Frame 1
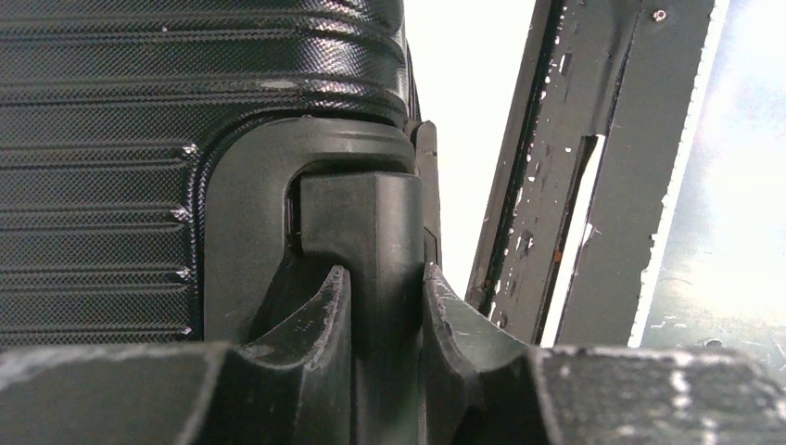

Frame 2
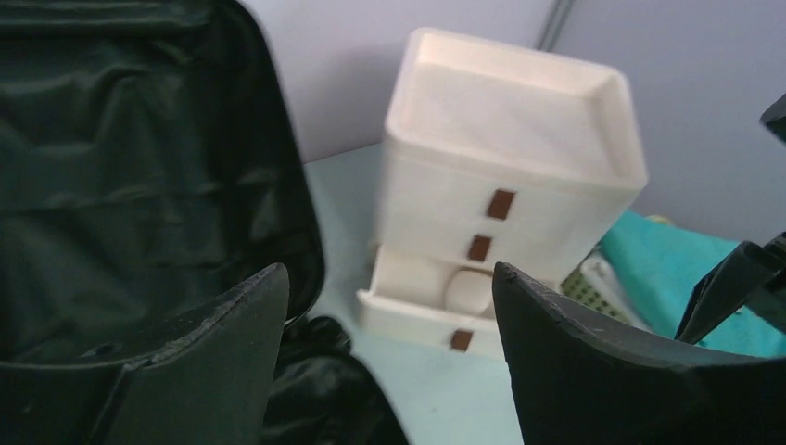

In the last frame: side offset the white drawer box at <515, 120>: right by 14.1 cm
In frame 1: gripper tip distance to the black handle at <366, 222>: 3.3 cm
